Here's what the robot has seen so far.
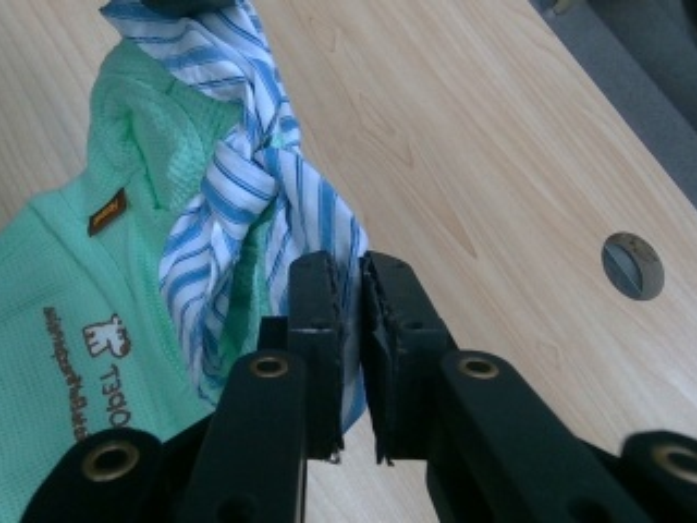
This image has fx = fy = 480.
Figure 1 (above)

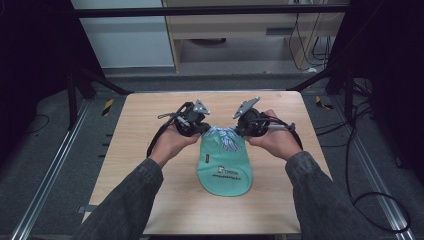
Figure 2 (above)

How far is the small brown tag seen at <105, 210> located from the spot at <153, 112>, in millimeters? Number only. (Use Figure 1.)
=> 114
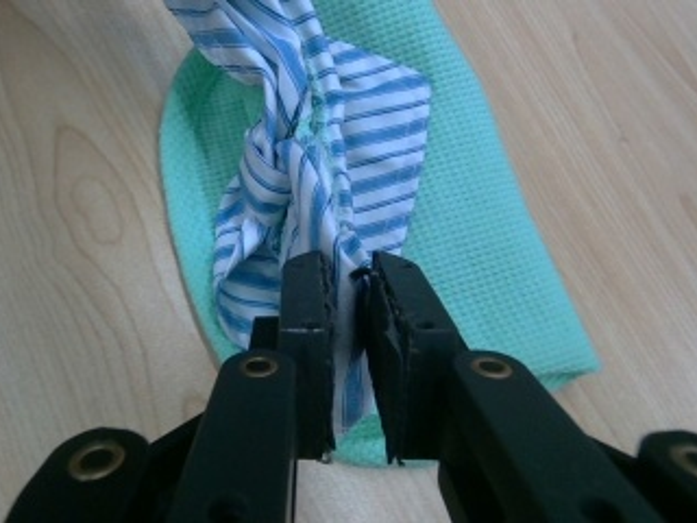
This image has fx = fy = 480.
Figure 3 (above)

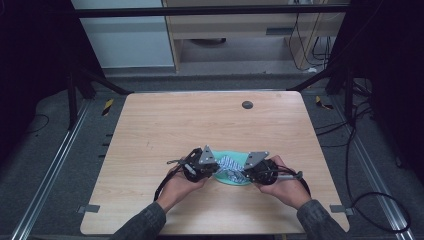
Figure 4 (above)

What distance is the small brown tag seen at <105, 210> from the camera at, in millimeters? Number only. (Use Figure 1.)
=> 227
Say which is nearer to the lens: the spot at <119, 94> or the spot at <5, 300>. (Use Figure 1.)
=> spot at <119, 94>
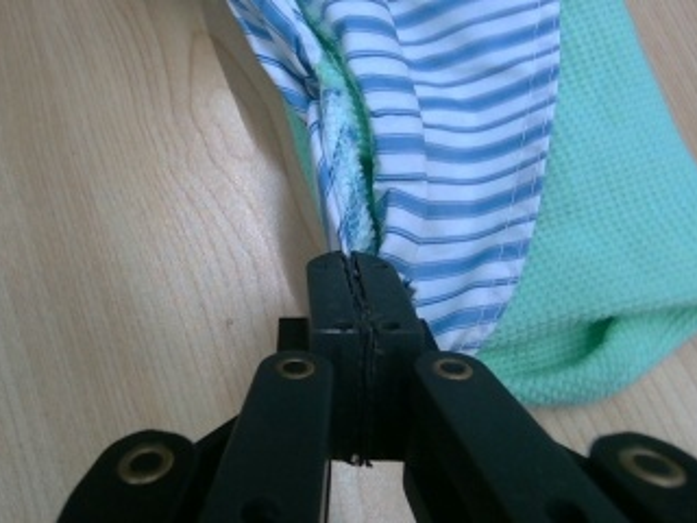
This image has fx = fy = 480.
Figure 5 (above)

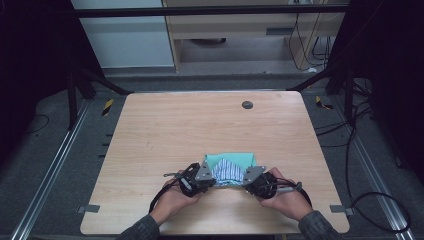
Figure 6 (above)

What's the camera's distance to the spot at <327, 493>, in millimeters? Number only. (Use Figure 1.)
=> 236
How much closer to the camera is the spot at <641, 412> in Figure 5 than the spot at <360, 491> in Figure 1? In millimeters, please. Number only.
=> 89
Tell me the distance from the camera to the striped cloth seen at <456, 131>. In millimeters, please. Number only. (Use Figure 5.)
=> 140
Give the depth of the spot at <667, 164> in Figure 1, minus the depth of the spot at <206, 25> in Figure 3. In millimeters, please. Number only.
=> 1061
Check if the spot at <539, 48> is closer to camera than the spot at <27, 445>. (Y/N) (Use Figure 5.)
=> N
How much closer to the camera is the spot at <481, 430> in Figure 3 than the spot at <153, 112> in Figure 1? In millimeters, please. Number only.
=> 78
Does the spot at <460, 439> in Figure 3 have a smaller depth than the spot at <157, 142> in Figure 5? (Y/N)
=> Y
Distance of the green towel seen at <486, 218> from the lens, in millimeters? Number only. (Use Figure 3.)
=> 162
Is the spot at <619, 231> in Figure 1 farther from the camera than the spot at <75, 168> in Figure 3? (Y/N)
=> Y
